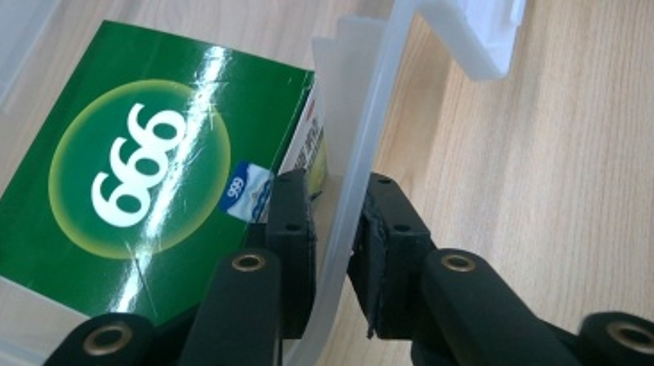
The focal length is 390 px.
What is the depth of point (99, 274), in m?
0.10
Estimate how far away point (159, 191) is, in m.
0.10
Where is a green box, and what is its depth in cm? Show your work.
Pixel: (136, 195)
Edge pixels: (73, 308), (222, 48)
Apparent span = sqrt((222 - 73)^2 + (308 - 48)^2) = 300 px
True span ≈ 8.2 cm
Distance from the camera = focal length * true span / apparent span = 390 * 8.2 / 300 = 10.7 cm
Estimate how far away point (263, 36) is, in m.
0.21
